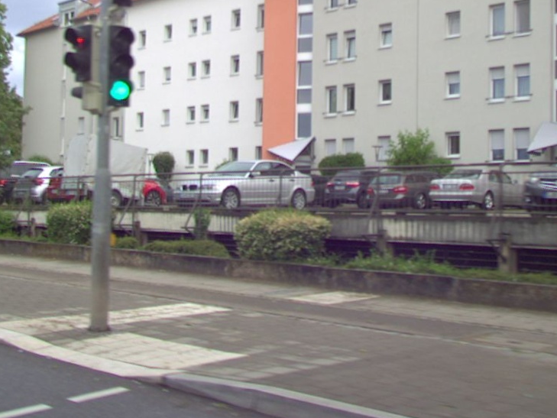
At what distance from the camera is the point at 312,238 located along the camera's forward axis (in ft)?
48.5

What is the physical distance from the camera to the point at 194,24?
4722 cm

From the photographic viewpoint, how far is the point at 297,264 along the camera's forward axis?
14.4 m

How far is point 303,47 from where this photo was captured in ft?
140

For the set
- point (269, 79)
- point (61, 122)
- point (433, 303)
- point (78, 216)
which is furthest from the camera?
point (61, 122)

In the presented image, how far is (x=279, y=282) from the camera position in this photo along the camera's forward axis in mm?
14415

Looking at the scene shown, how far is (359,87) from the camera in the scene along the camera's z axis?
3741 centimetres

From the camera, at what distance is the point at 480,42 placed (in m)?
33.2

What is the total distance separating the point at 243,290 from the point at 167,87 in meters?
36.7

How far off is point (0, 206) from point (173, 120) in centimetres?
2172

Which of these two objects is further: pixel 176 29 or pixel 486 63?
pixel 176 29

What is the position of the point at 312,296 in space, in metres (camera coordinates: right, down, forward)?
(0.56, 1.39, 12.57)

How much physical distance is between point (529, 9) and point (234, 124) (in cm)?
1860

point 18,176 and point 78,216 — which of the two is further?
point 18,176

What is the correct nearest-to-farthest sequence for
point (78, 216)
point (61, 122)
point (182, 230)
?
point (182, 230)
point (78, 216)
point (61, 122)

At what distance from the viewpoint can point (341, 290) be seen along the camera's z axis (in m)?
13.5

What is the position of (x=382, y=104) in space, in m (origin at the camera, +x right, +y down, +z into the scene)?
(5.07, -4.97, 36.83)

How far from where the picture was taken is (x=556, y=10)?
104ft

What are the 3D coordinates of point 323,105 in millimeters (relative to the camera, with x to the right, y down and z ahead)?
(2326, -5196, 38930)

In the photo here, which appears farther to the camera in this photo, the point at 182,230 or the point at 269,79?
the point at 269,79

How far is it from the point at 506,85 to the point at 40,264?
2153 centimetres

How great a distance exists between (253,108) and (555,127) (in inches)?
717

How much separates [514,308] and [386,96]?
26194 mm
